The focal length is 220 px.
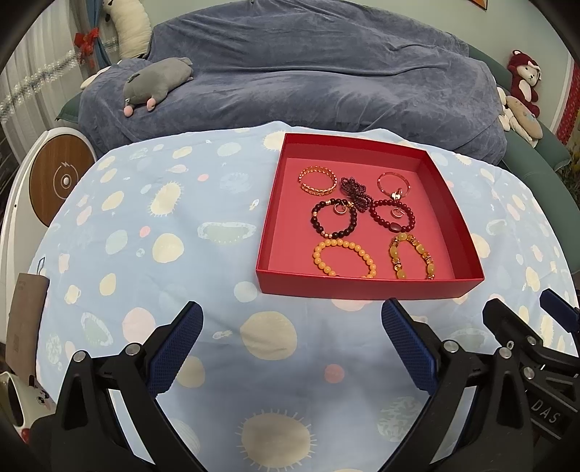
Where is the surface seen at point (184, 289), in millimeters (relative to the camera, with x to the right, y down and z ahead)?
(-116, 59, 221)

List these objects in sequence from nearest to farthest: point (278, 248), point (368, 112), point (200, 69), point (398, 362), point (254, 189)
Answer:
point (398, 362)
point (278, 248)
point (254, 189)
point (368, 112)
point (200, 69)

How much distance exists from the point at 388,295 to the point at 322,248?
0.09 m

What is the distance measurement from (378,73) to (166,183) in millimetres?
1158

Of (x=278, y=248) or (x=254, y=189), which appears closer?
(x=278, y=248)

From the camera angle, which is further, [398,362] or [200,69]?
[200,69]

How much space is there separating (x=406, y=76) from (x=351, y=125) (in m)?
0.58

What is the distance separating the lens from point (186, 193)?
31.2cm

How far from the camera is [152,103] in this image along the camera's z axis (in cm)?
69.7

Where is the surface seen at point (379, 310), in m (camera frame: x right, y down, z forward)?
(0.092, 0.077, 0.208)

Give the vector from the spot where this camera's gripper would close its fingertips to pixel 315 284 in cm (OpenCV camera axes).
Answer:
(2.2, 0.7, 5.9)

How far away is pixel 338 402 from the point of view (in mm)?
156

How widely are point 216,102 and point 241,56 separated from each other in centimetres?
46.9

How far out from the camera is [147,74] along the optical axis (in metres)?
0.65

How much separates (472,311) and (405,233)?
14.1cm

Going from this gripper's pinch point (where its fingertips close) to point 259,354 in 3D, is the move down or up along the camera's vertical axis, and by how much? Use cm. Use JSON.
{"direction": "down", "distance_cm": 7.4}

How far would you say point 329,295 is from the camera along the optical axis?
0.690 ft

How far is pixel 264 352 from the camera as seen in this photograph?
0.19 metres

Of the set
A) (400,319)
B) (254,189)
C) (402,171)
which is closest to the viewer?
(400,319)

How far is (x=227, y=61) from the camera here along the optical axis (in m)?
0.93

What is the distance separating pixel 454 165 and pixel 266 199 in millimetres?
418

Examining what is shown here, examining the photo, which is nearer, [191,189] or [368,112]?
[191,189]

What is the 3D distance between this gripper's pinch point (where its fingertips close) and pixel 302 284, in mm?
63

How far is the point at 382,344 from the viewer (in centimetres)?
18.7

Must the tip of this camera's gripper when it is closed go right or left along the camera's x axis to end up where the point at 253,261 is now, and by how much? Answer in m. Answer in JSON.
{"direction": "left", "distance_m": 0.041}

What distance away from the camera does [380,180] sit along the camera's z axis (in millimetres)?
326

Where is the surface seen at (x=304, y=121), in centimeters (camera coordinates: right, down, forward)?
(5.3, -43.0, 76.6)
